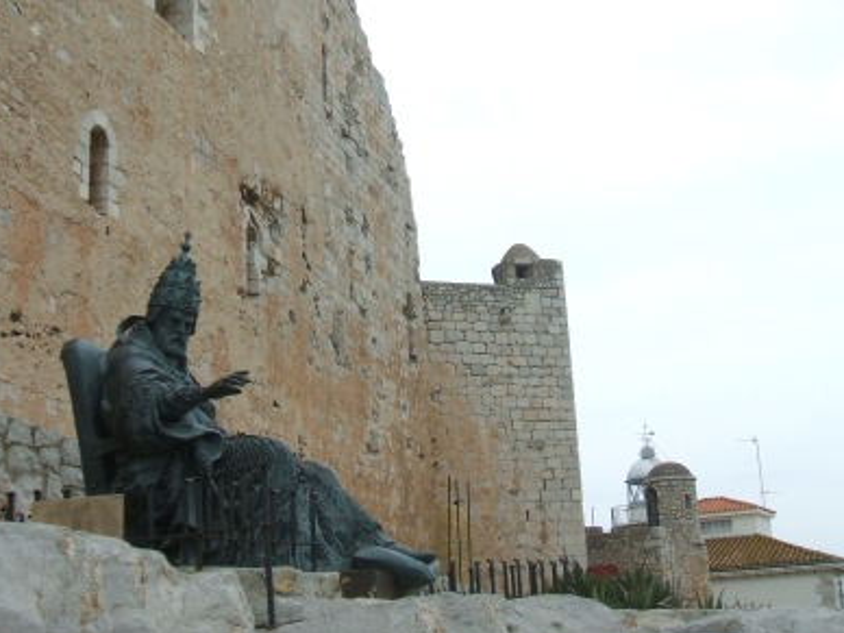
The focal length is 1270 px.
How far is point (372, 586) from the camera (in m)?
5.326
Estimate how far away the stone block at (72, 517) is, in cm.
508.6
